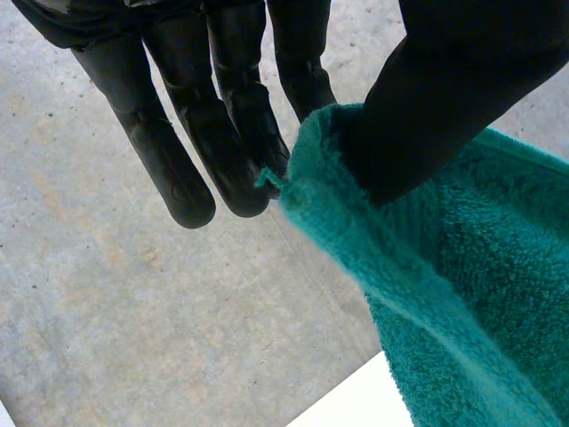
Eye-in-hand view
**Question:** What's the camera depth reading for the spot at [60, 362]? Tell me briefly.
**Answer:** It's about 607 millimetres away.

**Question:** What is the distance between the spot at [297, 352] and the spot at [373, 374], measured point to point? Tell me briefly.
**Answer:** My estimate is 148 millimetres.

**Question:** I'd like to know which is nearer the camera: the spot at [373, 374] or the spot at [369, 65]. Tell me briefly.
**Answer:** Looks like the spot at [373, 374].

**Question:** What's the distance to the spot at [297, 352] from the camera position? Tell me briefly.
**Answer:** Roughly 682 millimetres from the viewpoint.

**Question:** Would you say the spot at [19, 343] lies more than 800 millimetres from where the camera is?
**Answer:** no

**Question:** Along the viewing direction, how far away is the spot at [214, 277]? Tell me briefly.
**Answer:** 675 millimetres.

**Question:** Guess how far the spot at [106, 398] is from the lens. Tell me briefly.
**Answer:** The spot at [106, 398] sits about 612 millimetres away.

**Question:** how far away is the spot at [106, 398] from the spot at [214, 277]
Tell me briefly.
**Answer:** Somewhere around 278 millimetres.

